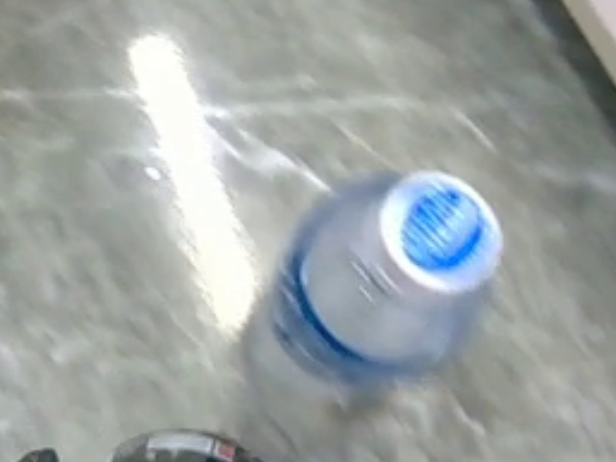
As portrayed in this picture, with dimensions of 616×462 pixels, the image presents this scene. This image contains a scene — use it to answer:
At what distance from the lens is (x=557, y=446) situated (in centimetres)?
45.8

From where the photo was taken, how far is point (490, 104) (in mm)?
497

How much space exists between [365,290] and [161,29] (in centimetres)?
25.2

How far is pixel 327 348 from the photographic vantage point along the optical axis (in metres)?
0.298

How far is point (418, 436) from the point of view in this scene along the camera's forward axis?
0.449 metres

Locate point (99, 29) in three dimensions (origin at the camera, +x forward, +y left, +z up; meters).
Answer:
(0.476, 0.104, 0.100)

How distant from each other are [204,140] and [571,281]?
0.627 ft

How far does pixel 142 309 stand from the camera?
1.455ft

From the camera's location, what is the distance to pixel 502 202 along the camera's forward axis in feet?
1.590

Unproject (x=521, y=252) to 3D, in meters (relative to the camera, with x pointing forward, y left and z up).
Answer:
(0.480, -0.102, -0.012)

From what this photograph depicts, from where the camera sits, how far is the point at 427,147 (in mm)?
486

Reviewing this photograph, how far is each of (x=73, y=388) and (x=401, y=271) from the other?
23.0cm

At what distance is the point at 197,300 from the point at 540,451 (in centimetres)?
17.8

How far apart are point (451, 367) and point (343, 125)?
130mm

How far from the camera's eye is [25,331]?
17.02 inches

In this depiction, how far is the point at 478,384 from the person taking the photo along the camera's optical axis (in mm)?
460

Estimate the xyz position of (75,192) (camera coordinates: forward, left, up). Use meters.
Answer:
(0.453, 0.113, 0.019)
